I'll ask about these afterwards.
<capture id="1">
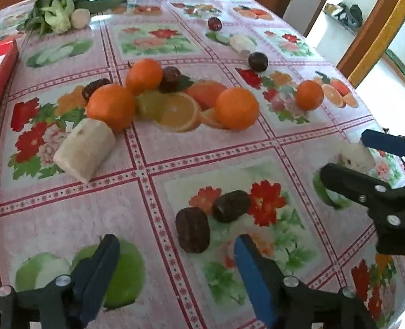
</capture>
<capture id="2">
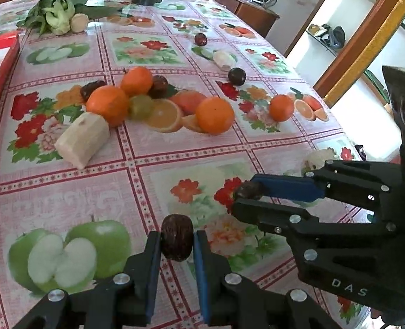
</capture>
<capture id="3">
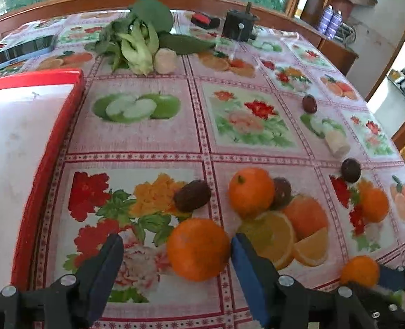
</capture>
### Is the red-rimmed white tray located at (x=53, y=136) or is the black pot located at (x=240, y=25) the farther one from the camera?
The black pot.

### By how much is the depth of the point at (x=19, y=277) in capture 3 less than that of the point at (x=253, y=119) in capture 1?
3.8in.

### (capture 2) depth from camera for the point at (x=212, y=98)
About 7.8in.

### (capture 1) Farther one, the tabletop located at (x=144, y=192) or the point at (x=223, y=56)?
The point at (x=223, y=56).

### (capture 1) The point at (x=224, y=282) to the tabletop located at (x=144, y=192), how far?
About 3.0in.

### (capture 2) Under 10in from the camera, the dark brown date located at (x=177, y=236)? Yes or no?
Yes.

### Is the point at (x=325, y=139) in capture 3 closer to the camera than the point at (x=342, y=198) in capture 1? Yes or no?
No.

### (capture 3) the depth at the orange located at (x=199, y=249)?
About 4.2in.

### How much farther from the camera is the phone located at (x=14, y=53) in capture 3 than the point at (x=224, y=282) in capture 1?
4.3in.

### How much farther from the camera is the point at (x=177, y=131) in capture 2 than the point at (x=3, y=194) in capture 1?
3.7in.

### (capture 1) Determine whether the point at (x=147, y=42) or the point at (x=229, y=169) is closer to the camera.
The point at (x=229, y=169).

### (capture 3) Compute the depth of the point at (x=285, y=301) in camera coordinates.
About 2.6in.

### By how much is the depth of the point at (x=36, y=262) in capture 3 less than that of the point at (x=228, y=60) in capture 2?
7.4in.

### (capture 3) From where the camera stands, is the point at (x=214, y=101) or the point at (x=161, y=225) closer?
The point at (x=161, y=225).

